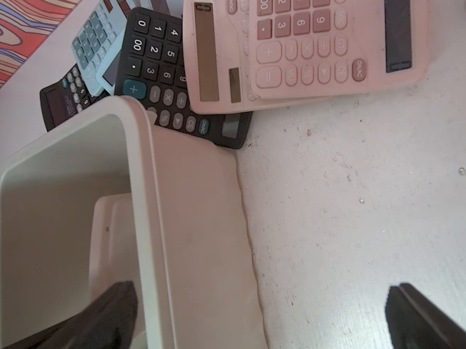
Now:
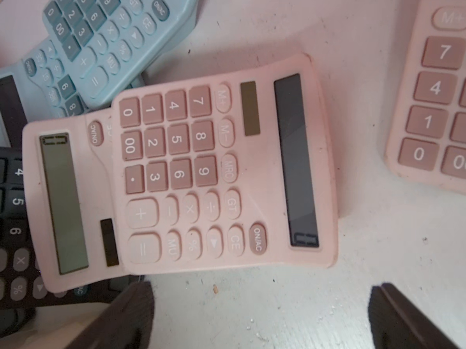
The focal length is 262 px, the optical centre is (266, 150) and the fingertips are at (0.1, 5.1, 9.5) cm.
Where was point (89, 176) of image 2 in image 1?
[224, 35]
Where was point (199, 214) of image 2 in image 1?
[313, 52]
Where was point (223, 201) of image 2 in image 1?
[334, 42]
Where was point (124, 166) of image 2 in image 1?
[257, 20]
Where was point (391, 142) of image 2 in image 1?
out of view
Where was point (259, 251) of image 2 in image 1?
[359, 79]
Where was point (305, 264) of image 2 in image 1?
[397, 85]
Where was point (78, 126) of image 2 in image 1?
out of view
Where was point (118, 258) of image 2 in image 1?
[240, 97]
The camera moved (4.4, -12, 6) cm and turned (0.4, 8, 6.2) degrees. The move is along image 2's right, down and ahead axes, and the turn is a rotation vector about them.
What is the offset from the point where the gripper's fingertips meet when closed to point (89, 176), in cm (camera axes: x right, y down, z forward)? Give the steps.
In image 1: (224, 35)
Lens distortion: small, but non-square pixels can throw off triangulation
Estimated depth ≈ 20.1 cm
Right of the camera = (x - centre x) · depth / focal length = (89 - 266) · 20.1 / 262 = -13.6 cm
Down from the camera = (y - centre y) · depth / focal length = (176 - 150) · 20.1 / 262 = 2.0 cm
From the fingertips = (right, down, depth) - fingertips = (-13.6, 2.0, 20.1) - (0.1, 5.1, 9.5) = (-13.7, -3.1, 10.6) cm
Would closing now pinch that exact spot? no
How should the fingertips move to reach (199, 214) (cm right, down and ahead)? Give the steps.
In image 1: (313, 52)
Lens distortion: small, but non-square pixels can throw off triangulation
Estimated depth ≈ 17.1 cm
Right of the camera ≈ -4.4 cm
Down from the camera ≈ 3.9 cm
From the fingertips = (right, down, depth) - fingertips = (-4.4, 3.9, 17.1) - (0.1, 5.1, 9.5) = (-4.5, -1.2, 7.6) cm
Would closing now pinch that exact spot? no
